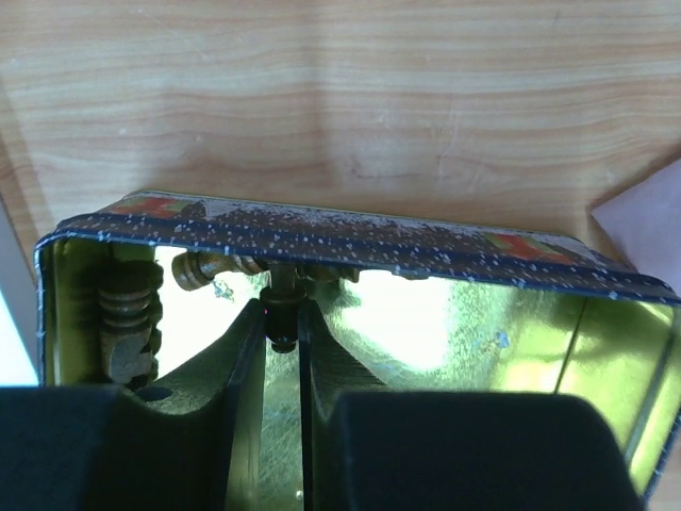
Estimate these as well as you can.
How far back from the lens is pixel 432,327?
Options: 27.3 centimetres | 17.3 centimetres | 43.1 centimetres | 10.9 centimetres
17.3 centimetres
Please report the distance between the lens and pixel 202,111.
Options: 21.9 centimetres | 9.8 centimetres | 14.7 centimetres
14.7 centimetres
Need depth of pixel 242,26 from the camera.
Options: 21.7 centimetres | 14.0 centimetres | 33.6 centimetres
14.0 centimetres
